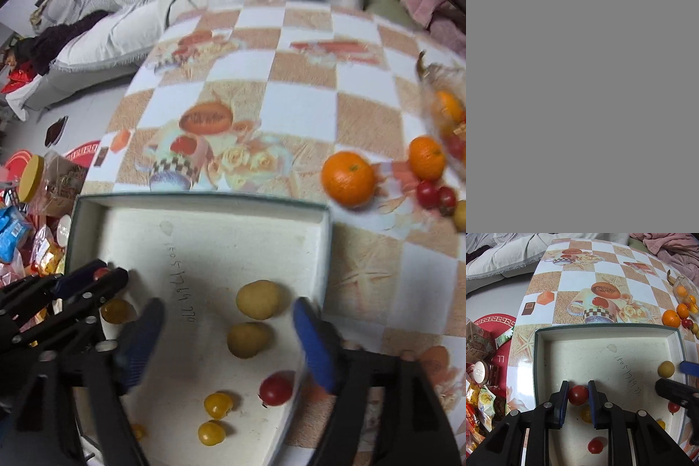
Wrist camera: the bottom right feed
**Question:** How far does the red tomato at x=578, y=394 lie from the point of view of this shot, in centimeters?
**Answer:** 10.5 cm

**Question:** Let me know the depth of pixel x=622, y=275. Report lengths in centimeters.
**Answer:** 18.9 cm

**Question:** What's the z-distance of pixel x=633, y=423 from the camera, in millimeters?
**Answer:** 59 mm

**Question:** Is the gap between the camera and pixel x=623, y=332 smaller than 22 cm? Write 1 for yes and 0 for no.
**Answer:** 1

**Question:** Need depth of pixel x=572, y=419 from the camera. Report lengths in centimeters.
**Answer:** 11.5 cm

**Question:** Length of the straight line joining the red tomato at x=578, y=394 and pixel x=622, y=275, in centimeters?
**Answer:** 23.9 cm

